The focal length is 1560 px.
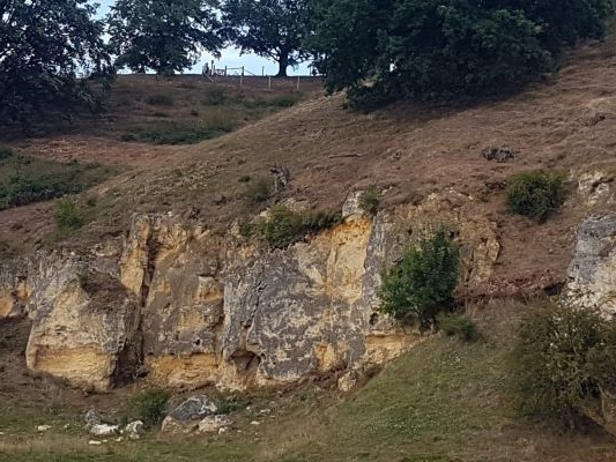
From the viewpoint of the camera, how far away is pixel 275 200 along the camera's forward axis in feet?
116

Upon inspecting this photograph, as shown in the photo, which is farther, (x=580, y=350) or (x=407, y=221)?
(x=407, y=221)

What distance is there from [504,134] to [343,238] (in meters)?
5.65

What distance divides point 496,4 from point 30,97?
18.1m

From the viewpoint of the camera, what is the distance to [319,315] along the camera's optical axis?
105 ft

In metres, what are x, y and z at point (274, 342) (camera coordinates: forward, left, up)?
(31.99, 0.68, -2.28)

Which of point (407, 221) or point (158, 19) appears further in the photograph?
point (158, 19)

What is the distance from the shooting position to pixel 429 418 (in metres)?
27.4

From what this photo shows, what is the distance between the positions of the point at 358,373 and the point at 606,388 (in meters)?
6.10

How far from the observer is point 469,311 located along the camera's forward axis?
1177 inches

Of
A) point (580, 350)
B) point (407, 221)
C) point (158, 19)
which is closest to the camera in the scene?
point (580, 350)

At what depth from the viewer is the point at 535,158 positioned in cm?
3399

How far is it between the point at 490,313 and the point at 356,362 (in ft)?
9.74

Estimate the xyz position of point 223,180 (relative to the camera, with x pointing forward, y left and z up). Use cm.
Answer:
(3893, 208, 125)

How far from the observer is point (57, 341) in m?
35.2

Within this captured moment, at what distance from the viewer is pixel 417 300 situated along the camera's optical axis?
3023cm

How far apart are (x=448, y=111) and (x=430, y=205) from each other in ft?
28.3

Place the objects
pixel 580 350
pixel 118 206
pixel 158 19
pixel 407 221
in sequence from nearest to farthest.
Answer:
pixel 580 350 < pixel 407 221 < pixel 118 206 < pixel 158 19

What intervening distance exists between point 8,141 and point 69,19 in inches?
202

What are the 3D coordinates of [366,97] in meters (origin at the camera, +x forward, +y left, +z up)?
(43.38, -1.64, 3.71)

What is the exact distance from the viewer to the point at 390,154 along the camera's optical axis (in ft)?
121

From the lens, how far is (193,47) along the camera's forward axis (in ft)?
202

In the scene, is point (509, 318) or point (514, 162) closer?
point (509, 318)
